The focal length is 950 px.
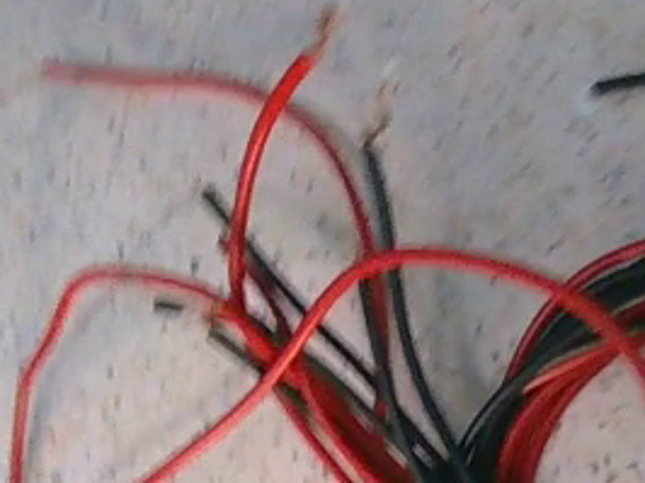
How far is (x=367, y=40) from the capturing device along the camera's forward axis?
26.6 cm

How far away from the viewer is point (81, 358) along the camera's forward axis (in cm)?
28.5

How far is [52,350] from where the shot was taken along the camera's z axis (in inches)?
11.48

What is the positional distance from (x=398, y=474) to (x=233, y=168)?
0.354 ft

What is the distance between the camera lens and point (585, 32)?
0.23 meters

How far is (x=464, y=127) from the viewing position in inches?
9.57

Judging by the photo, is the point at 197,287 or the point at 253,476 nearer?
the point at 253,476

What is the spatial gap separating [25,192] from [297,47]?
0.333 feet

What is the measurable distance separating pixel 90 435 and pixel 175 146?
8.7 centimetres

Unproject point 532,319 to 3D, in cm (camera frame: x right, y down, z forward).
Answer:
(4.9, 1.8, 21.9)

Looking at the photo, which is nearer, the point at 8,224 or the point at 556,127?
the point at 556,127

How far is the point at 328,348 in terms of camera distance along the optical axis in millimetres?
244

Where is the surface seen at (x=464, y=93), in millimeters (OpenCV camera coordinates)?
(36, -37, 246)

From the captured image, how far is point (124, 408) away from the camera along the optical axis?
272 mm

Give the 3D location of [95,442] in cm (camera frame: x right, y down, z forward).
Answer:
(-6.4, 5.8, 27.4)

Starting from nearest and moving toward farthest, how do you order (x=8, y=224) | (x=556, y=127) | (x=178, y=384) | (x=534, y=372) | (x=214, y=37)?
1. (x=534, y=372)
2. (x=556, y=127)
3. (x=178, y=384)
4. (x=214, y=37)
5. (x=8, y=224)

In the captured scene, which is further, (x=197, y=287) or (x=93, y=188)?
(x=93, y=188)

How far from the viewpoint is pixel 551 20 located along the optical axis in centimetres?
23.9

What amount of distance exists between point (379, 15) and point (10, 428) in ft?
0.53

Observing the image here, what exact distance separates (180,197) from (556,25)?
115 millimetres

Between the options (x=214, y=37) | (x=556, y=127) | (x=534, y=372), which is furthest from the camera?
(x=214, y=37)

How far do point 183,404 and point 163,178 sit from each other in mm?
67

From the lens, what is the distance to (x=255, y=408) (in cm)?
25.0
